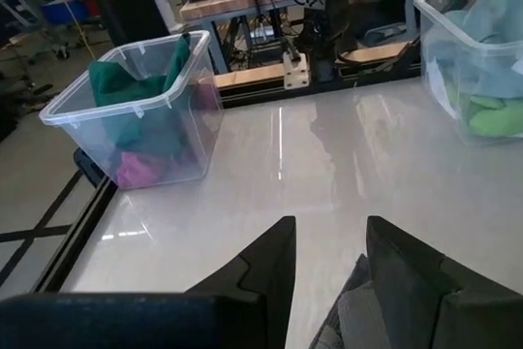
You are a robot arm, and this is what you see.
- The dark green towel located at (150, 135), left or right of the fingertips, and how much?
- left by 22.2 centimetres
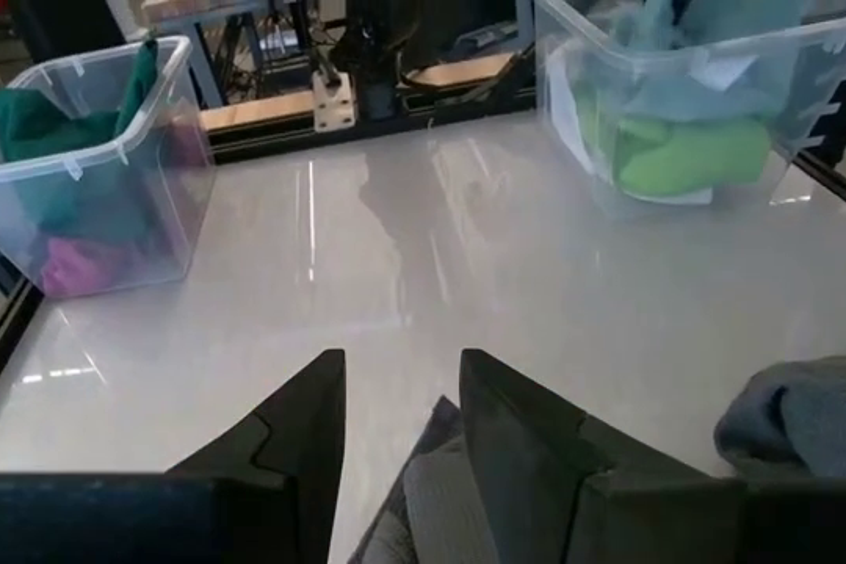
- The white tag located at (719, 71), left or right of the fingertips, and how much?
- right by 23.8 centimetres
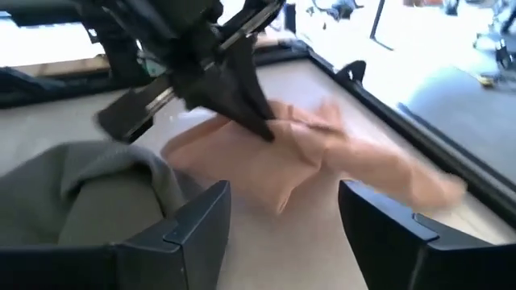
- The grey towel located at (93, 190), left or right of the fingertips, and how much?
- left by 14.2 centimetres
